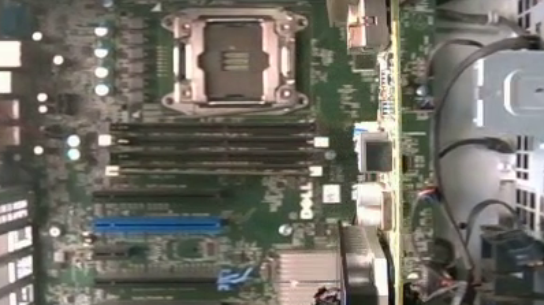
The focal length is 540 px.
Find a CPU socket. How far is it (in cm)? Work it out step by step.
Pixel: (234, 62)
Edge pixels: (173, 62), (295, 60)
Span in the image = √((295 − 173)² + (62 − 60)²) = 122 px
Physical span ≈ 8.5 cm
Distance from the camera = focal length × physical span ÷ span in the image = 540 × 8.5 ÷ 122 = 37.6 cm
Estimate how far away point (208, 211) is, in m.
0.386
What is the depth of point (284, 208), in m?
0.389
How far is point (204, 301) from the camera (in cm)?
38.7
